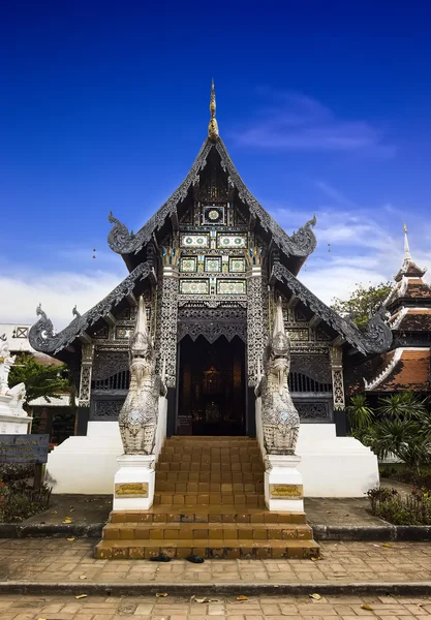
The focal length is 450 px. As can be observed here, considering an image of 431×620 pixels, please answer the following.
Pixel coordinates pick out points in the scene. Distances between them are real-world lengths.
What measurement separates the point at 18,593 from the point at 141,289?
6461 millimetres

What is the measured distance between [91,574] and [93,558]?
528 mm

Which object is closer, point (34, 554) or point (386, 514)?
point (34, 554)

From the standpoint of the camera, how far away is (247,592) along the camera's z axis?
407 cm

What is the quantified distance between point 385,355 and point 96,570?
40.9 feet

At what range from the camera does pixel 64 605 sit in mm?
3814

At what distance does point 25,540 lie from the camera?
18.4 ft

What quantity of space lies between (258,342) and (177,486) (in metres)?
3.57

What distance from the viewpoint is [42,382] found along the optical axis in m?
19.9

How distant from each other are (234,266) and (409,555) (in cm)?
641

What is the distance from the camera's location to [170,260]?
9.85m

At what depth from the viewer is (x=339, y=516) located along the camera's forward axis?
6512 mm

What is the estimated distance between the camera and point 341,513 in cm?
675

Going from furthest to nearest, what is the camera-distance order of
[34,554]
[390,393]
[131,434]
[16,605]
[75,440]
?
[390,393] > [75,440] > [131,434] > [34,554] > [16,605]

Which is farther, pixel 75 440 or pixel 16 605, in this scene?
pixel 75 440

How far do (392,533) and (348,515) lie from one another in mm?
896

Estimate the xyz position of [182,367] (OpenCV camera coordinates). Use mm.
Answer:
(-983, 1705, 13336)

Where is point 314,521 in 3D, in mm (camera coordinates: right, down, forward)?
(1354, 2885, 6125)

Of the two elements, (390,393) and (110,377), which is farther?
(390,393)

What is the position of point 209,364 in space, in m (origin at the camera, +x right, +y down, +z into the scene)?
(-0.19, 1.63, 13.48)

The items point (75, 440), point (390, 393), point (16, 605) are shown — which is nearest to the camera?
point (16, 605)

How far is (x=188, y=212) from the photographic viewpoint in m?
10.4

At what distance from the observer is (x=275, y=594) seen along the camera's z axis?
13.4ft
